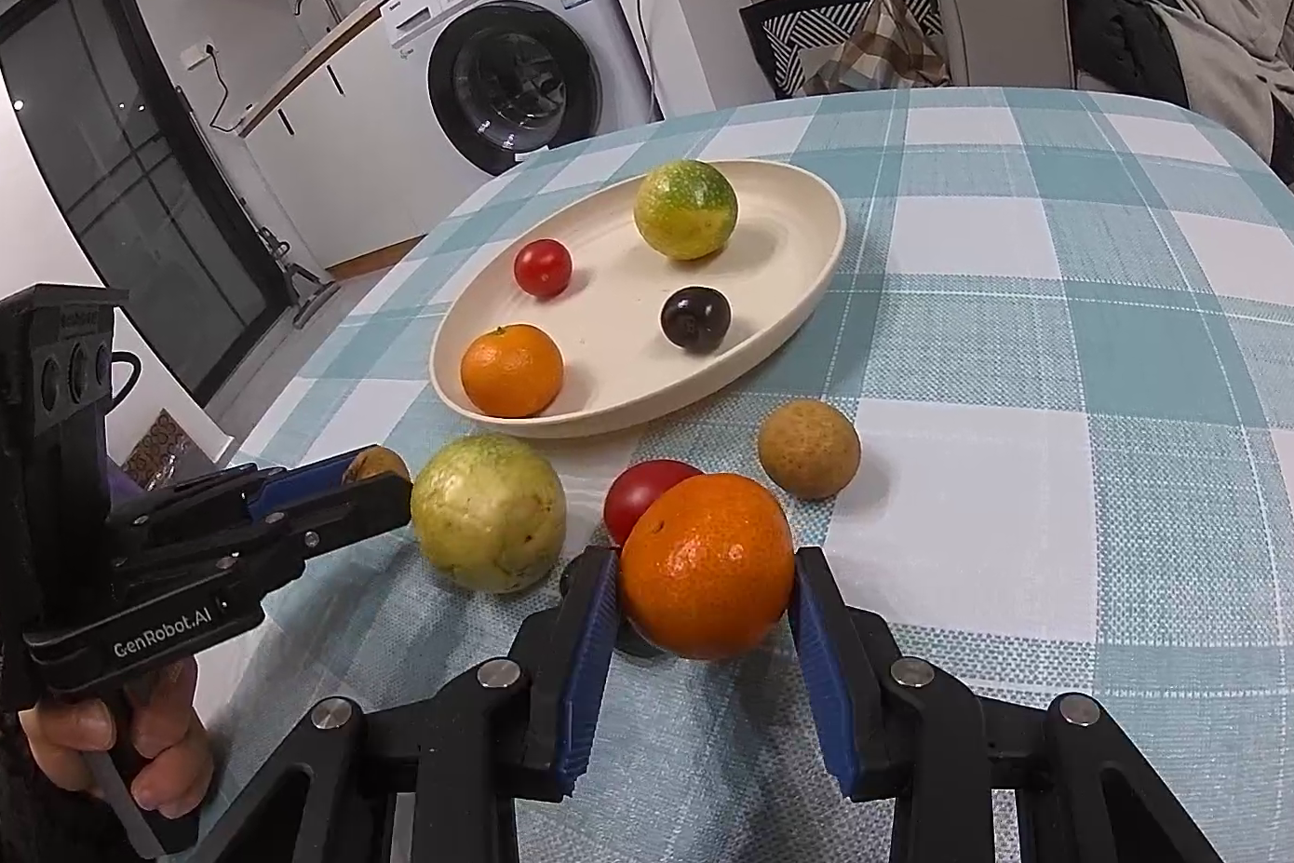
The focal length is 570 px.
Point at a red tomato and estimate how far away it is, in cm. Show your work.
Pixel: (640, 482)
Edge pixels: (605, 523), (675, 461)
Size in the image = √((675 - 605)² + (523 - 461)²) = 94 px
Physical size ≈ 2.5 cm
Depth = focal length × physical size / size in the image = 570 × 2.5 / 94 = 15.2 cm
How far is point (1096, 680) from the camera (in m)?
0.10
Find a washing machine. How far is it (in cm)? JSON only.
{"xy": [506, 74], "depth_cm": 127.8}
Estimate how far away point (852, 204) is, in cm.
27.3
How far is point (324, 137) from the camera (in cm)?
152.1
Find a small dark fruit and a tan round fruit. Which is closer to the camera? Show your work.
Small dark fruit: at (698, 315), depth ≈ 20.5 cm
Tan round fruit: at (806, 440), depth ≈ 14.6 cm
Compare the depths: 14.6 < 20.5
Closer: tan round fruit
